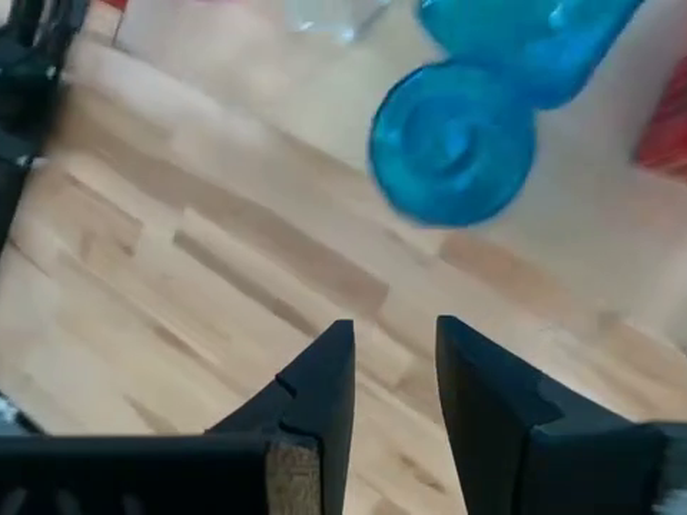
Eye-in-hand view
(1) Camera view: the blue vase at (451, 139) left or right of the gripper?
Solution: right
(2) Distance the end effector must still advance to draw level with the blue vase at (451, 139)?
Solution: about 6.0 centimetres
